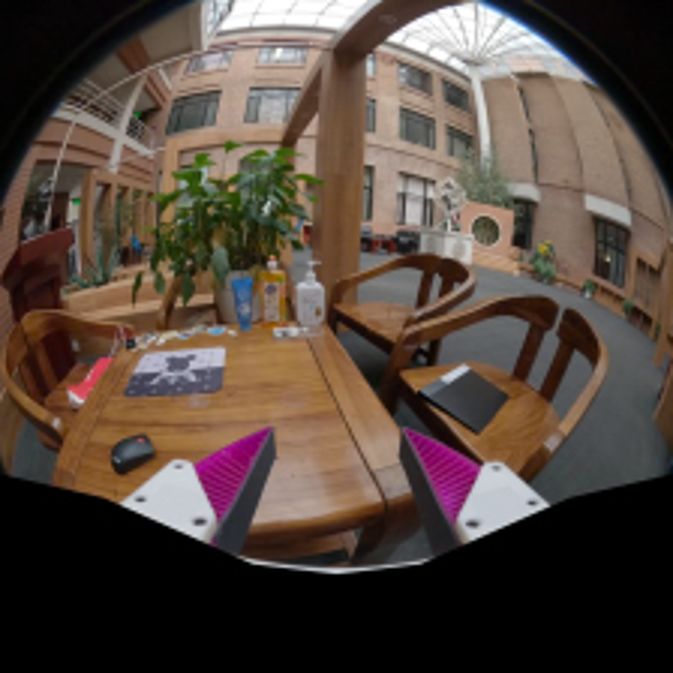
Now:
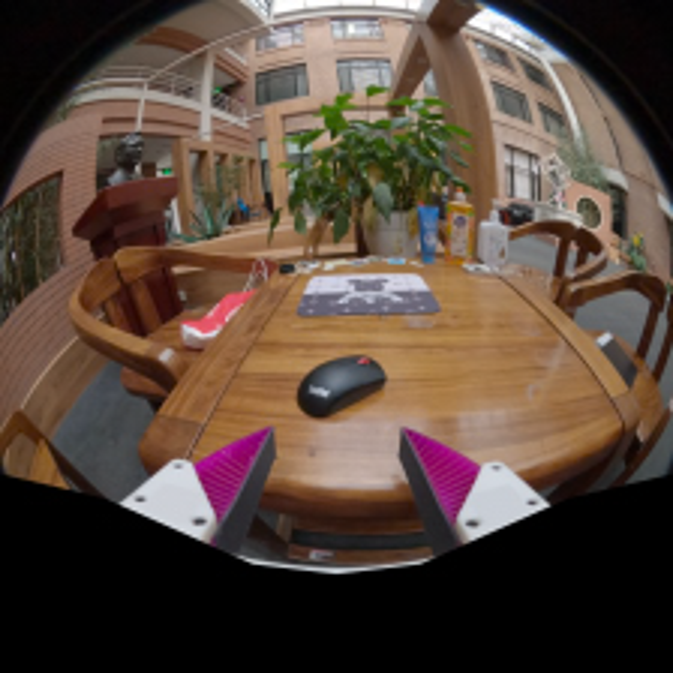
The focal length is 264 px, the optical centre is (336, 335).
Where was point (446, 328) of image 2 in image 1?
[216, 407]
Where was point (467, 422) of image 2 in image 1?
hidden
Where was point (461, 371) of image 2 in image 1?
[208, 447]
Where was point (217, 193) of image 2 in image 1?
[114, 231]
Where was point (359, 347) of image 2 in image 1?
[150, 425]
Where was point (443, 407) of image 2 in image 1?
hidden
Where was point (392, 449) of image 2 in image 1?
hidden
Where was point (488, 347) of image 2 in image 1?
[242, 424]
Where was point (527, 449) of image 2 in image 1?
hidden
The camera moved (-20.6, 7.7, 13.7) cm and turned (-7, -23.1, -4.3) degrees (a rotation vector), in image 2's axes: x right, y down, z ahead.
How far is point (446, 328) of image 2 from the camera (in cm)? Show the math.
Same point in image 1: (216, 407)
Lens distortion: too large to triangulate
Estimated depth ≈ 38.0 cm
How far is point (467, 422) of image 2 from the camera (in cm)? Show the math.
Same point in image 1: hidden, so can't triangulate
Estimated depth ≈ 22.5 cm
